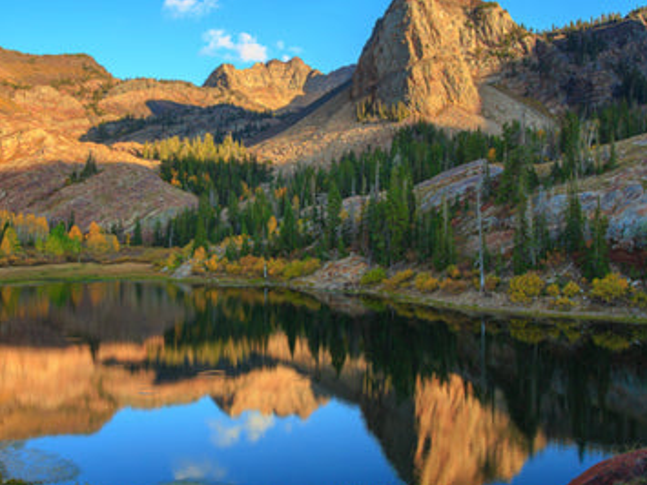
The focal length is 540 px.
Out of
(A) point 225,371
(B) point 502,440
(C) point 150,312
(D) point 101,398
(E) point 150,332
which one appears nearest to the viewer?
(B) point 502,440

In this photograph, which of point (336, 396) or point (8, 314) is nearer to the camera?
point (336, 396)

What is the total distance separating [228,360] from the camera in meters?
48.3

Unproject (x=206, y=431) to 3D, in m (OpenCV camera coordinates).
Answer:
(-6.79, 10.86, 31.00)

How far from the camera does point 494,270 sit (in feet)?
255

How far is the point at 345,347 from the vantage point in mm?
52055

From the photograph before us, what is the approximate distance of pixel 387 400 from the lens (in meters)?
36.6

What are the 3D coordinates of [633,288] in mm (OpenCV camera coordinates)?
(34536, 5211, 63891)

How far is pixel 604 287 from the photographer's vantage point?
6387 cm

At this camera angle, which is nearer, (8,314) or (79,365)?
(79,365)

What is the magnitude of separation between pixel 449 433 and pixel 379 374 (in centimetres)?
1313

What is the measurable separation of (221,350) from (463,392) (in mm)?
23948

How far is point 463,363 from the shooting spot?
4443 centimetres

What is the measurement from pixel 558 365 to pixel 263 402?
74.8ft

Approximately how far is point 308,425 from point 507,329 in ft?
107

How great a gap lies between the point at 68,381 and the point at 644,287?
6027 cm

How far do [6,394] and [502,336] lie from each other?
4354 cm

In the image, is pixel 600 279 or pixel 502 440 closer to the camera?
pixel 502 440

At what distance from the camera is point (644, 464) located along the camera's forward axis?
1664 centimetres

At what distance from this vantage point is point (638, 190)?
76.3m

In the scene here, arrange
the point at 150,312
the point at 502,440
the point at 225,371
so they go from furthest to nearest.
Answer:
1. the point at 150,312
2. the point at 225,371
3. the point at 502,440

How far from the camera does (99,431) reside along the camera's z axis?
3069cm

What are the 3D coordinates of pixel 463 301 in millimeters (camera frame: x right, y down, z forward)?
(18829, 8064, 75703)
